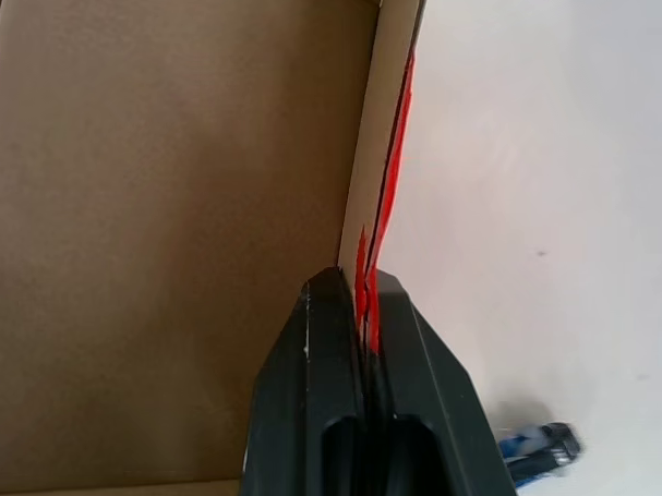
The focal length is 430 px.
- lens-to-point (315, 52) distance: 5.0 inches
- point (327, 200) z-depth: 4.7 inches
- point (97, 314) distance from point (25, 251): 0.9 inches
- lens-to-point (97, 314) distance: 3.9 inches
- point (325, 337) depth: 2.6 inches
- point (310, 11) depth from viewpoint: 5.0 inches
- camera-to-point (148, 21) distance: 4.4 inches
